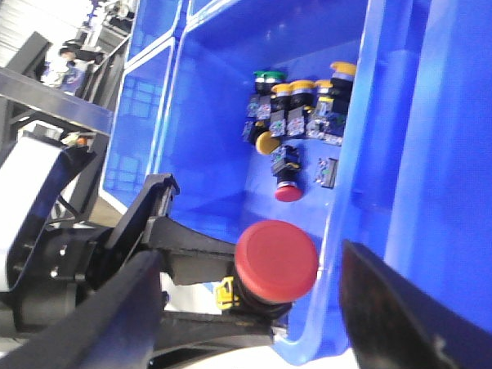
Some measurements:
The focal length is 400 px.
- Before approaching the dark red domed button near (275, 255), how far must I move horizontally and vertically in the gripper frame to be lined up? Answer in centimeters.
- Move the gripper 1.2 centimeters to the right and 2.8 centimeters down.
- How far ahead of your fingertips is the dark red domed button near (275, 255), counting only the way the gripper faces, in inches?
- 2.2 inches forward.
